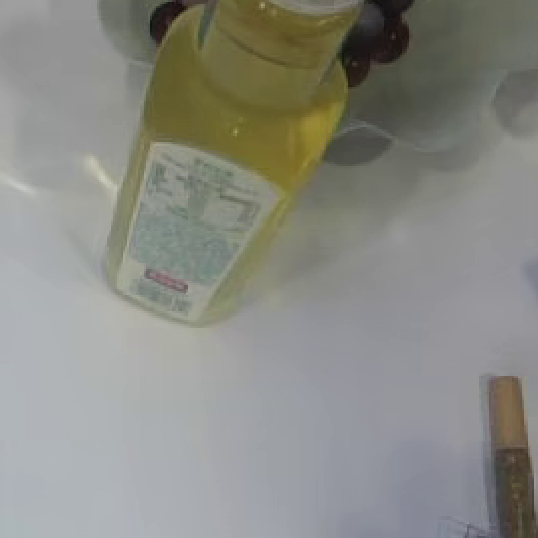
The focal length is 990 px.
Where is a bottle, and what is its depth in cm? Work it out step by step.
Location: (247, 94)
Endpoints: (152, 79), (331, 135)
Size in the image = √((331 - 152)² + (135 - 79)²) = 188 px
True size ≈ 5.8 cm
Distance from the camera = focal length × true size / size in the image = 990 × 5.8 / 188 = 30.5 cm
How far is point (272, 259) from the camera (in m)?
0.442
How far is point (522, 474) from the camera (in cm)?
41.1
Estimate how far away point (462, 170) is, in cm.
47.2
